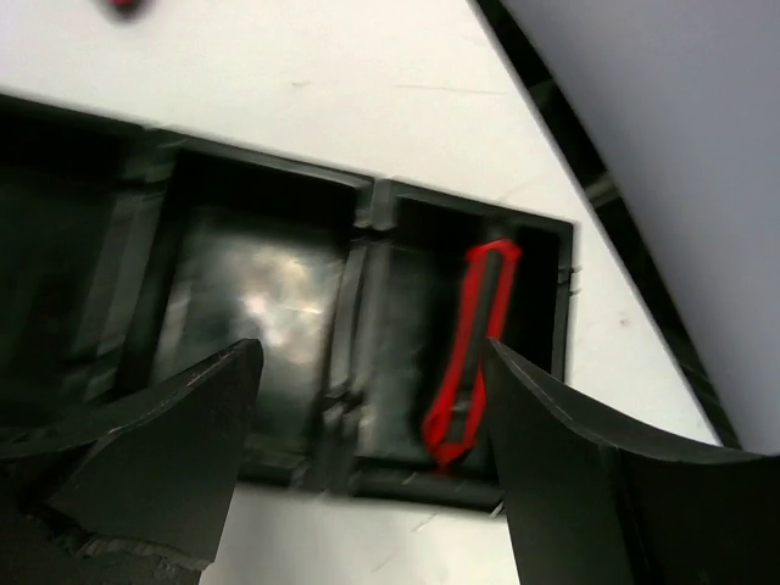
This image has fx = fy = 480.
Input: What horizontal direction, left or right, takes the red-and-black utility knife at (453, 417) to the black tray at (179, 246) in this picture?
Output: left
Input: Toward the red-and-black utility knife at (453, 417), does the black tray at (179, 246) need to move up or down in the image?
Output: down
